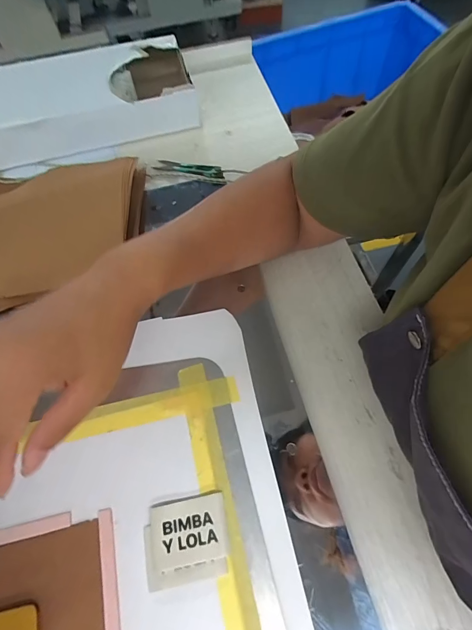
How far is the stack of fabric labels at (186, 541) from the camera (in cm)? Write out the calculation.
Endpoints: (186, 497), (186, 584)
Real size ≈ 6.5 cm
Size in the image = 584 - 497 = 87 px
Focal length ≈ 340 px
Distance from the camera = focal length * real size / size in the image = 340 * 6.5 / 87 = 25.4 cm
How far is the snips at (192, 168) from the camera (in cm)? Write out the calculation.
Endpoints: (155, 166), (223, 173)
Real size ≈ 8.8 cm
Size in the image = sqrt((223 - 155)^2 + (173 - 166)^2) = 68 px
Distance from the camera = focal length * real size / size in the image = 340 * 8.8 / 68 = 44.0 cm
